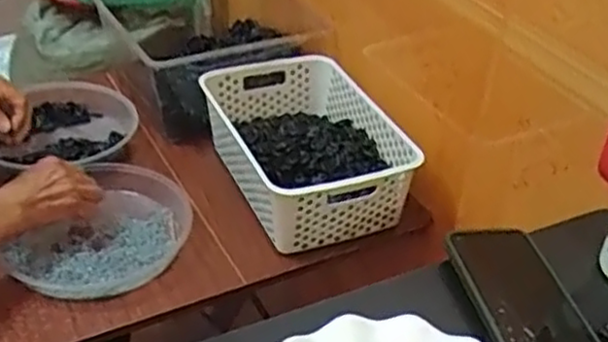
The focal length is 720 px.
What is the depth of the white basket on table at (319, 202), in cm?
99.7
